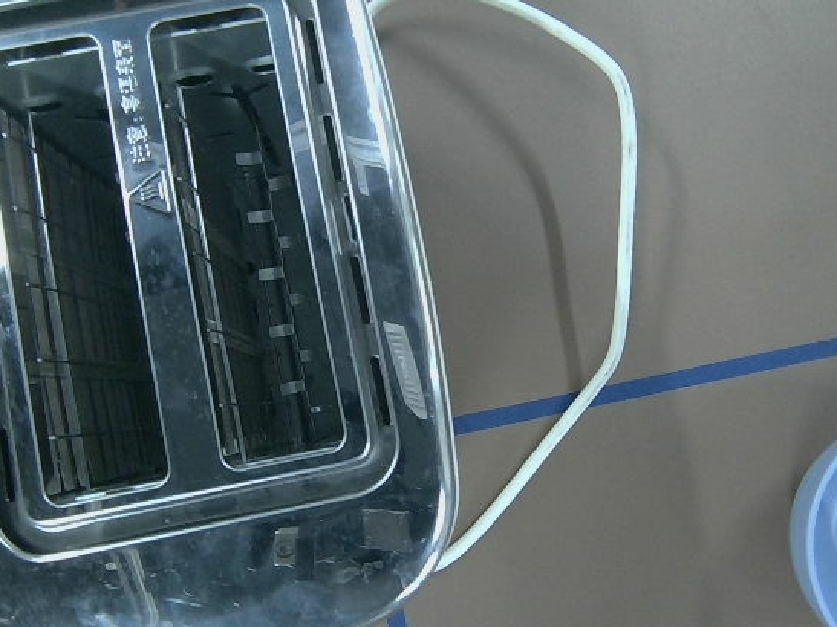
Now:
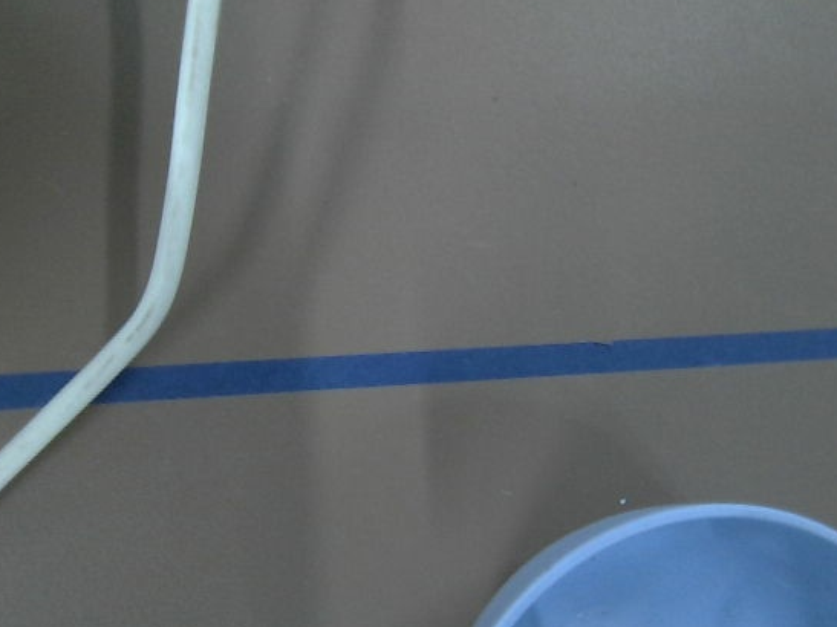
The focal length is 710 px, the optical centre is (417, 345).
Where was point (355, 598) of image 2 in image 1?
[714, 495]
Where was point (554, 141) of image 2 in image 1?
[778, 237]
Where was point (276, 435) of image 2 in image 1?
[663, 413]
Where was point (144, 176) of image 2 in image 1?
[577, 291]
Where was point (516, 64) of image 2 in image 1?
[750, 199]
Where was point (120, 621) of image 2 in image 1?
[601, 516]
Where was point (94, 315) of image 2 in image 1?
[565, 364]
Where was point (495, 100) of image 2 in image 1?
[742, 220]
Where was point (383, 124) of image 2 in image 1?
[685, 244]
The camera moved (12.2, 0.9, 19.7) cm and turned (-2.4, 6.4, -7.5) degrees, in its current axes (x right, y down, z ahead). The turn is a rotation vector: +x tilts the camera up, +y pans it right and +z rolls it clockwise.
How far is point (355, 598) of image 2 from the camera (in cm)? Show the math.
Same point in image 1: (714, 495)
Lens distortion: small
Without the rotation = (714, 495) rotated by (2.4, -6.4, 7.5) degrees = (604, 490)
Parallax in x = 604 − 355 = 249 px
Pixels from centre = 604 − 417 = 187 px
Depth = (focal length × move right − pixels from centre × move ahead) ÷ parallax = (710 × 12.2 − 187 × 19.7) ÷ 249 = (8662 − 3683.9) ÷ 249 = 4978.1 ÷ 249 = 20.0 cm
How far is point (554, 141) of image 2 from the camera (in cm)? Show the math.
Same point in image 1: (778, 237)
Lens distortion: small
Without the rotation = (778, 237) rotated by (2.4, -6.4, 7.5) degrees = (697, 254)
Parallax in x = 697 − 554 = 143 px
Pixels from centre = 697 − 417 = 280 px
Depth = (focal length × move right − pixels from centre × move ahead) ÷ parallax = (710 × 12.2 − 280 × 19.7) ÷ 143 = (8662 − 5516) ÷ 143 = 3146 ÷ 143 = 22.0 cm
